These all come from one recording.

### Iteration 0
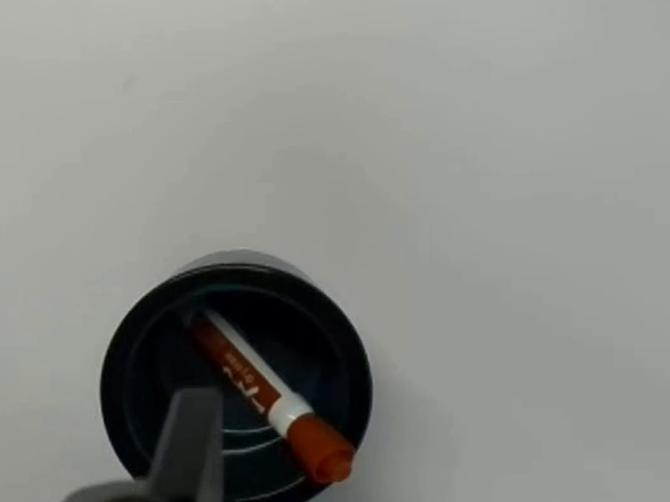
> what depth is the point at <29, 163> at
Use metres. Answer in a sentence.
Measured from the camera, the point at <29, 163> is 0.428 m away.
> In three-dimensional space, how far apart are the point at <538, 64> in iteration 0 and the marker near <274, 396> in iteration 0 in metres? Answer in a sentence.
Going straight from the point at <538, 64> in iteration 0 to the marker near <274, 396> in iteration 0 covers 0.198 m.

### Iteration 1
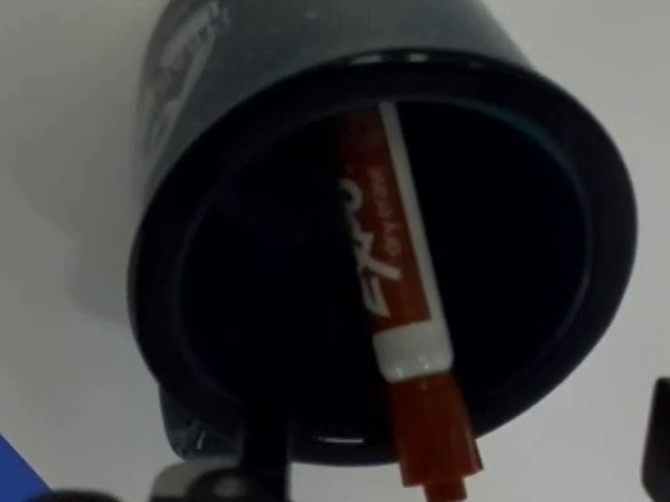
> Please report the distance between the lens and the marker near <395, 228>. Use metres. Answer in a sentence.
The depth of the marker near <395, 228> is 0.204 m.

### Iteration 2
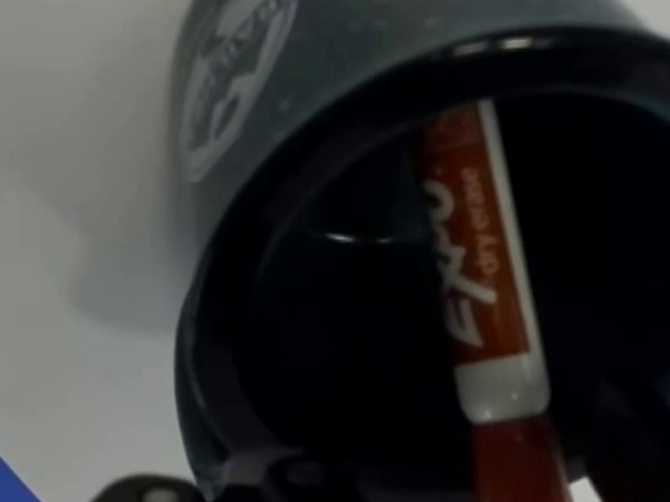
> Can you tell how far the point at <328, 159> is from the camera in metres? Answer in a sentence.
The point at <328, 159> is at a depth of 0.129 m.
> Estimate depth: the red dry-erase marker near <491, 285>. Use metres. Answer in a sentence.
The camera is separated from the red dry-erase marker near <491, 285> by 0.172 m.
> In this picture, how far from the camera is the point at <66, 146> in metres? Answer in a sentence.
The point at <66, 146> appears at a camera distance of 0.219 m.

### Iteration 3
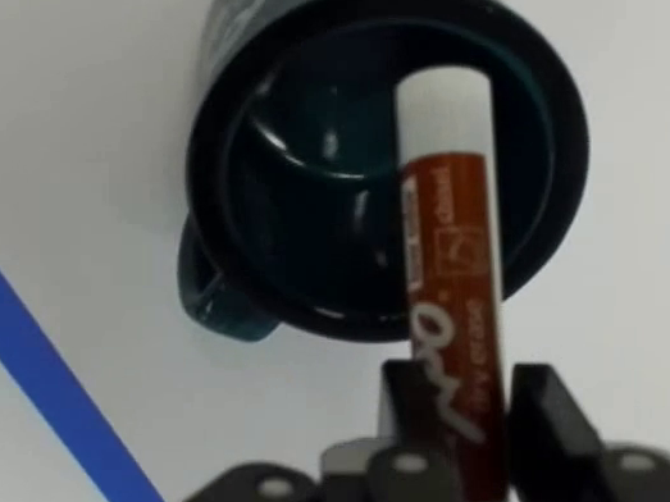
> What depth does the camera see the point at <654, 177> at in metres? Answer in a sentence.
From where the picture was taken, the point at <654, 177> is about 0.354 m away.
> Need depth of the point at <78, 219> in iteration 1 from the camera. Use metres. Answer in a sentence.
The estimated depth of the point at <78, 219> in iteration 1 from the camera is 0.267 m.
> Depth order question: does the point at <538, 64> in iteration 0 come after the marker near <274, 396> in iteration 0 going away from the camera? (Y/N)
Y
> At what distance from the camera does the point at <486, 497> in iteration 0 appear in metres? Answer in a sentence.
Seen from the camera, the point at <486, 497> in iteration 0 lies at a depth of 0.463 m.
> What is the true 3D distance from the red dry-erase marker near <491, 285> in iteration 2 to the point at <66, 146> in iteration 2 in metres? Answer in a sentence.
Between the red dry-erase marker near <491, 285> in iteration 2 and the point at <66, 146> in iteration 2, the distance is 0.107 m.
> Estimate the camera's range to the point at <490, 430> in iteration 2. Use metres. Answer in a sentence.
The estimated depth of the point at <490, 430> in iteration 2 from the camera is 0.171 m.
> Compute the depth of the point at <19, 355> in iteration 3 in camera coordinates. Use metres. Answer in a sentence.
The distance between the camera and the point at <19, 355> in iteration 3 comes out to 0.370 m.
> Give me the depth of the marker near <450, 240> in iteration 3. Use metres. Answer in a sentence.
The distance between the camera and the marker near <450, 240> in iteration 3 comes out to 0.165 m.
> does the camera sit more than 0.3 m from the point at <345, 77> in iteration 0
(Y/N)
Y
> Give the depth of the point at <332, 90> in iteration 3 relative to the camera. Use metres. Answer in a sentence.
Relative to the camera, the point at <332, 90> in iteration 3 sits at a depth of 0.257 m.
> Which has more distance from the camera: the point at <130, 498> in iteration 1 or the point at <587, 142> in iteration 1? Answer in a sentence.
Between the point at <130, 498> in iteration 1 and the point at <587, 142> in iteration 1, the one that lies farther from the camera is the point at <130, 498> in iteration 1.
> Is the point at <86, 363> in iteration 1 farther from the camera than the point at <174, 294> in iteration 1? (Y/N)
Y
